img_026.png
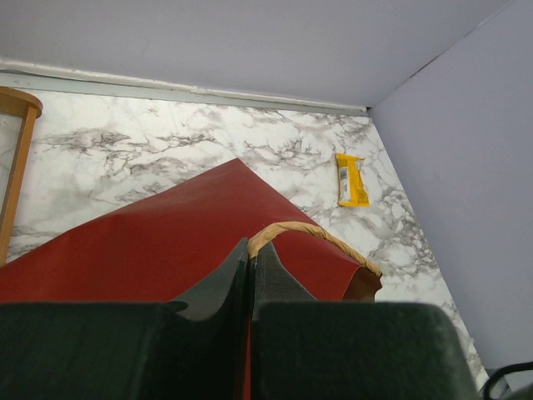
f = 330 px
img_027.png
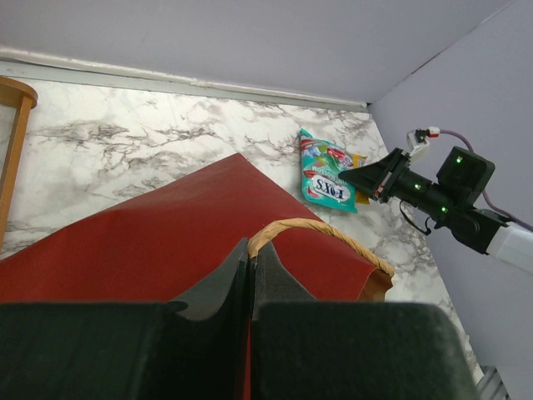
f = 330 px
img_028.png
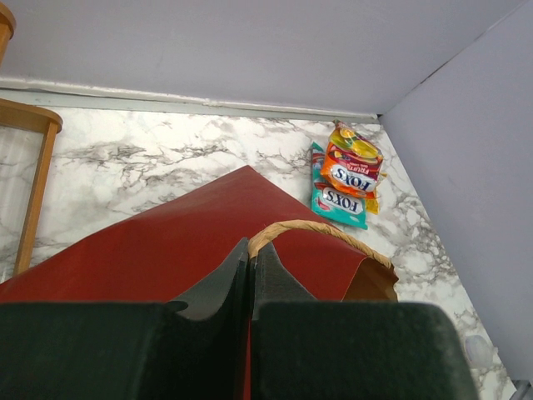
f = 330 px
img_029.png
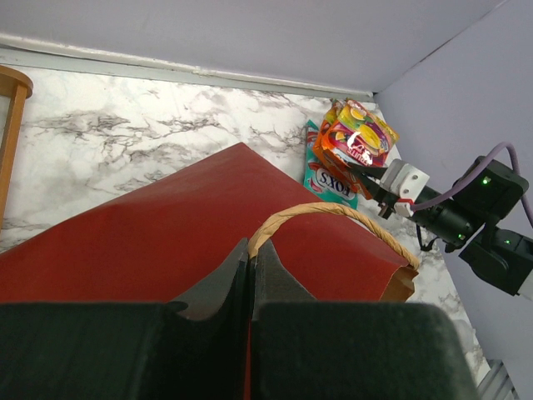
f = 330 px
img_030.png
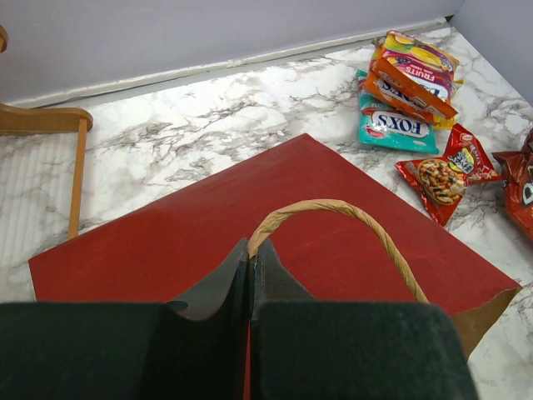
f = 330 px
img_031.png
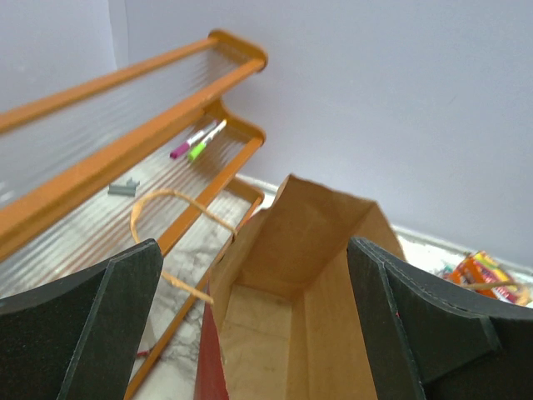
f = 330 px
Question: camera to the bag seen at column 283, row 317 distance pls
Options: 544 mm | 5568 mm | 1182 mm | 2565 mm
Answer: 544 mm

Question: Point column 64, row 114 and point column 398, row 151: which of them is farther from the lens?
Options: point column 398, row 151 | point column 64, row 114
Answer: point column 398, row 151

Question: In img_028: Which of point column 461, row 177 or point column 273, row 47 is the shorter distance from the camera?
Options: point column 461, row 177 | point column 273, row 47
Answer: point column 273, row 47

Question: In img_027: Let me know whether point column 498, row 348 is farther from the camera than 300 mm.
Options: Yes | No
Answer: Yes

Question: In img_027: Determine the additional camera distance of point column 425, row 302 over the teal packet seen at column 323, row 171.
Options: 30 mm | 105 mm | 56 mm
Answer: 105 mm

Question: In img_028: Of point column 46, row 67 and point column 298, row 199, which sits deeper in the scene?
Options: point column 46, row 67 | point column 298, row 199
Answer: point column 298, row 199

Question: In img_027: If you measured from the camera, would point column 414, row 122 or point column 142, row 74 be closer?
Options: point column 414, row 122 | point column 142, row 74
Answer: point column 142, row 74

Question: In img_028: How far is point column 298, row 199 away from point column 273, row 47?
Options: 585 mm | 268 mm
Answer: 268 mm

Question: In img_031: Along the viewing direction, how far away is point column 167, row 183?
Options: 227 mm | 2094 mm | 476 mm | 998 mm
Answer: 476 mm

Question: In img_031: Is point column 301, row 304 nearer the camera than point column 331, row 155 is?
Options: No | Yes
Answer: Yes

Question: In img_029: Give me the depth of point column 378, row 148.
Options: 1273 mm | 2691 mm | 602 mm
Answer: 602 mm

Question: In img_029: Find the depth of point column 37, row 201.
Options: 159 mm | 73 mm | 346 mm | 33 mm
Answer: 346 mm

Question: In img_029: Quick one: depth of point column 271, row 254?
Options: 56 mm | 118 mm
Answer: 118 mm

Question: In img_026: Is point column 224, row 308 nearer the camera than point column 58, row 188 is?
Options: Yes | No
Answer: Yes

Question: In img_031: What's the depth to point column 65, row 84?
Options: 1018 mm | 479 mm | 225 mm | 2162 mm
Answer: 479 mm

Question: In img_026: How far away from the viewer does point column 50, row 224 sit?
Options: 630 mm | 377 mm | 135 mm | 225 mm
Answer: 377 mm

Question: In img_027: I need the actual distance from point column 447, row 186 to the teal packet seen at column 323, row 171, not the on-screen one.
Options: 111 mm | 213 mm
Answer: 213 mm

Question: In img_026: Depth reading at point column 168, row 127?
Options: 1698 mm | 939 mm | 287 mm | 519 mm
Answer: 519 mm

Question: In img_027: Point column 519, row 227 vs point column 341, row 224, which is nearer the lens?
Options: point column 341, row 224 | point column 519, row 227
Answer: point column 519, row 227

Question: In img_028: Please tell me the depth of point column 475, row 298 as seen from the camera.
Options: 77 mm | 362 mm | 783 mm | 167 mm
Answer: 783 mm

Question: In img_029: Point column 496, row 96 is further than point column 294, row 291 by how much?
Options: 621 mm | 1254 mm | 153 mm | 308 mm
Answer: 621 mm

